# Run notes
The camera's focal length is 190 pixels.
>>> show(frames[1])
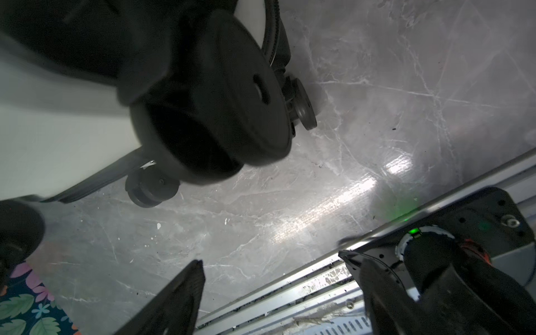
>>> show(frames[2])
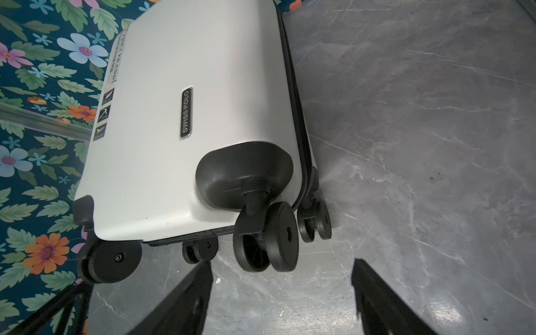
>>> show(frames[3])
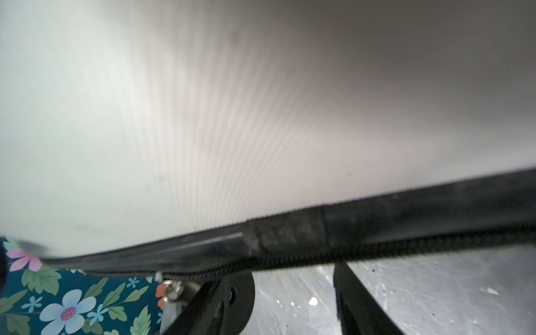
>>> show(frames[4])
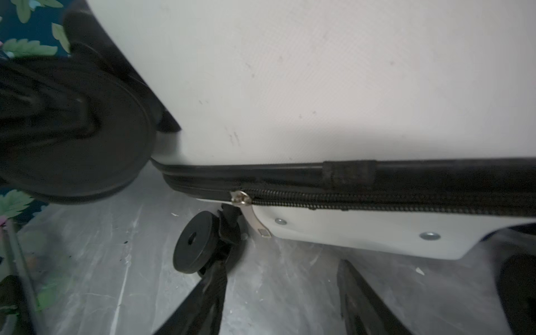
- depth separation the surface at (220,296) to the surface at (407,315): 5.7 cm.
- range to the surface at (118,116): 9.4 cm.
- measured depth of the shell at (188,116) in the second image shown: 19.1 cm.
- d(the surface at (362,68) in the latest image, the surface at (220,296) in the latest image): 10.5 cm.
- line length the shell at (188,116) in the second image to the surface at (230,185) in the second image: 8.5 cm.
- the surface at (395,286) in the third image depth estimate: 19.5 cm.
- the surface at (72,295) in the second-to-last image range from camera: 45.7 cm.
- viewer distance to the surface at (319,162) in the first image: 25.7 cm.
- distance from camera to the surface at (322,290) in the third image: 24.3 cm.
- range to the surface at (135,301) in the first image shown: 42.4 cm.
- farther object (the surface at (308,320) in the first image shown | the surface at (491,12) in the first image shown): The surface at (308,320) in the first image shown.
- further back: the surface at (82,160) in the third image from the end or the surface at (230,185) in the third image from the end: The surface at (82,160) in the third image from the end.
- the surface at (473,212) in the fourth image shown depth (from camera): 7.2 cm.
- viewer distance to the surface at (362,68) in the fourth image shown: 6.1 cm.
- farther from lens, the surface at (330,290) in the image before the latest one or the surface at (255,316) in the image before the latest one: The surface at (255,316) in the image before the latest one.
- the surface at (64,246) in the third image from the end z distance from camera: 59.6 cm.
